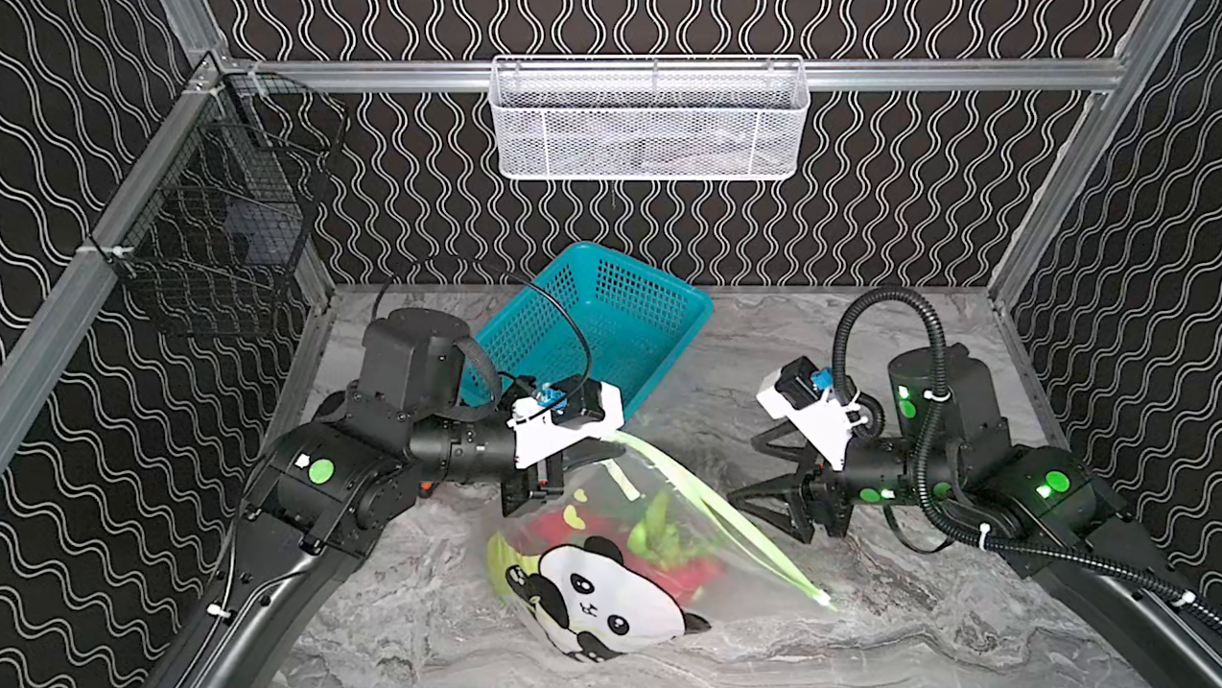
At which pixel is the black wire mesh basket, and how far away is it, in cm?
(209, 242), 95.5 cm
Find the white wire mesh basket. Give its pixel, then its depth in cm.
(650, 118), 104.3 cm
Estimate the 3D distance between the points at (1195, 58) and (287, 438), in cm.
106.4
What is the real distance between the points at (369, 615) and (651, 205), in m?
0.722
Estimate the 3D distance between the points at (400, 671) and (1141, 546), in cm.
75.2
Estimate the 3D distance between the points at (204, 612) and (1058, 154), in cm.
119.2
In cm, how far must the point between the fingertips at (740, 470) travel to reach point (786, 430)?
5.7
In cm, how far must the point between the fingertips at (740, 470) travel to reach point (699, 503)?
7.1
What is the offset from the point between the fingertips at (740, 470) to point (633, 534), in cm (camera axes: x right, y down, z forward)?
-10.1, 5.7, -1.6
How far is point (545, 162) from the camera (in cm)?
91.8
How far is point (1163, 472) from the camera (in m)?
0.878
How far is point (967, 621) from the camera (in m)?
0.882
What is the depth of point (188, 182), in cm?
92.8
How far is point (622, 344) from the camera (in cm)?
115.8
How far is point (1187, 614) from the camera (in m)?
0.439
